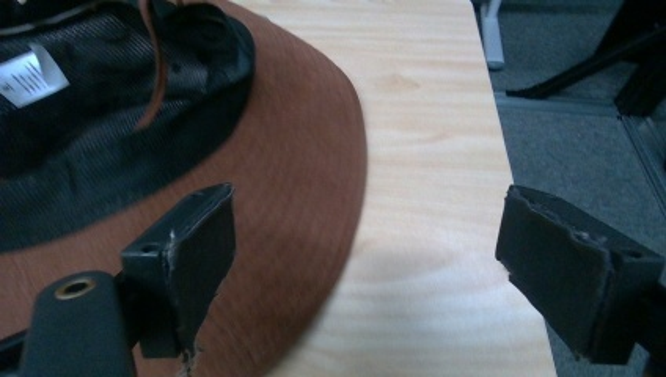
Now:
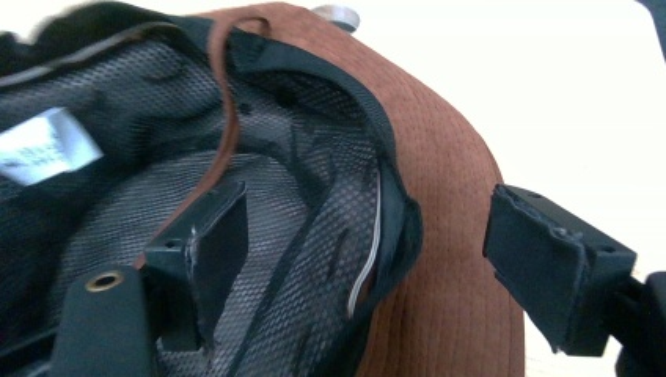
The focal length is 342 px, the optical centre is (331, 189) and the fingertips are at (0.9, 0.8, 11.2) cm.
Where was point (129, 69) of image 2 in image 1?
[89, 31]
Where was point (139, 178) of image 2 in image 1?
[101, 119]
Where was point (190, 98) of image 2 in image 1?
[134, 56]
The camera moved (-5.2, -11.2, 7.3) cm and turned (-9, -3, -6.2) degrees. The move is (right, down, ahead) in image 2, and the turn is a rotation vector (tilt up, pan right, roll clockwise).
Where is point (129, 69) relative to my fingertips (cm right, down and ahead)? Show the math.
In image 1: (89, 31)
Lens distortion: small
Without the rotation = (89, 31) rotated by (9, 3, 6.2) degrees = (116, -60)
Disparity in y = -60 - 69 = -129 px
Pixels from centre = -60 - 189 = -249 px
Depth = (focal length * move down - pixels from centre * move ahead) / disparity = (342 * (-11.2) - (-249) * 7.3) / (-129) = (-3830.4 - (-1817.7)) / (-129) = -2012.7 / (-129) = 15.6 cm
Right of the camera = (x - centre x) * depth / focal length = (129 - 331) * 15.6 / 342 = -9.2 cm
Down from the camera = (y - centre y) * depth / focal length = (69 - 189) * 15.6 / 342 = -5.5 cm
From the fingertips = (right, down, depth) - fingertips = (-9.2, -5.5, 15.6) - (0.9, 0.8, 11.2) = (-10.1, -6.3, 4.4) cm
If I closed now, would that point be between the fingertips? no
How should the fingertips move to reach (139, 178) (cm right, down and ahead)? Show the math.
In image 1: (101, 119)
Lens distortion: small
Without the rotation = (101, 119) rotated by (9, 3, 6.2) degrees = (127, 40)
Disparity in y = 40 - 178 = -138 px
Pixels from centre = 40 - 189 = -149 px
Depth = (focal length * move down - pixels from centre * move ahead) / disparity = (342 * (-11.2) - (-149) * 7.3) / (-138) = (-3830.4 - (-1087.7)) / (-138) = -2742.7 / (-138) = 19.9 cm
Right of the camera = (x - centre x) * depth / focal length = (139 - 331) * 19.9 / 342 = -11.2 cm
Down from the camera = (y - centre y) * depth / focal length = (178 - 189) * 19.9 / 342 = -0.6 cm
From the fingertips = (right, down, depth) - fingertips = (-11.2, -0.6, 19.9) - (0.9, 0.8, 11.2) = (-12.1, -1.4, 8.7) cm
If I closed now, would that point be between the fingertips? no
